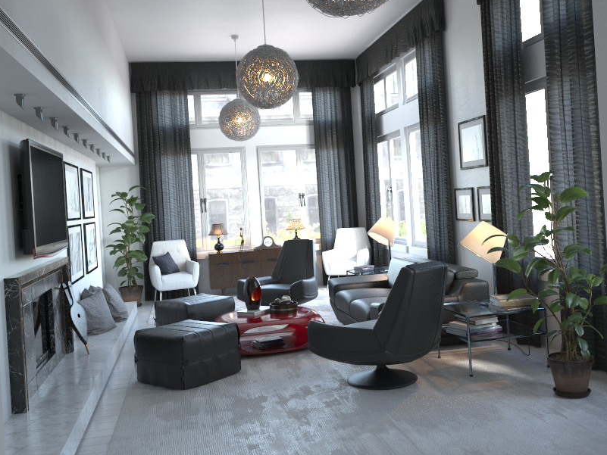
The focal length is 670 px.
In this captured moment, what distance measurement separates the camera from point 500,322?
5.05 metres

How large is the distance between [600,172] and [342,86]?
5.97 metres

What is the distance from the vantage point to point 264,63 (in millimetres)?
5216

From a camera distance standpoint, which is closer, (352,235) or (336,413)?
(336,413)

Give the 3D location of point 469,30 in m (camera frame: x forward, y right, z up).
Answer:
(6.17, 1.56, 1.85)

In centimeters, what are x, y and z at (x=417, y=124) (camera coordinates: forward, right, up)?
(787, 135, 122)

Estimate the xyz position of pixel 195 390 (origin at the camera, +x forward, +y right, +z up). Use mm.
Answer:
(4670, -732, -1110)

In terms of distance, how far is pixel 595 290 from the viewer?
14.5ft

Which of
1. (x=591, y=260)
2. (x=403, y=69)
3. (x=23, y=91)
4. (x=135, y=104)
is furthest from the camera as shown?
(x=135, y=104)

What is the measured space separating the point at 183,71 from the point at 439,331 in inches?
246

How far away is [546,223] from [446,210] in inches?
67.3

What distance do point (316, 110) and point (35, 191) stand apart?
19.6 feet

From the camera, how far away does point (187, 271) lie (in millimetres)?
9193

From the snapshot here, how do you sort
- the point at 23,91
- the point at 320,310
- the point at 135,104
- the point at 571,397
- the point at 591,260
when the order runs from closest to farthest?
the point at 23,91 → the point at 571,397 → the point at 591,260 → the point at 320,310 → the point at 135,104

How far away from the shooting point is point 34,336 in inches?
181

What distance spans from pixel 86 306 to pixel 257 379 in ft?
7.06

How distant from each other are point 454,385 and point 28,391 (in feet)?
8.62

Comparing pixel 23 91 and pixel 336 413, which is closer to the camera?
pixel 23 91

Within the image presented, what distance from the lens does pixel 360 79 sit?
30.7ft

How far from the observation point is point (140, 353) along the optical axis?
4942mm

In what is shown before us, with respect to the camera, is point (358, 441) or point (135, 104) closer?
point (358, 441)

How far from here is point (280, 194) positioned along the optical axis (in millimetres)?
9810

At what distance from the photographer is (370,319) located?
214 inches
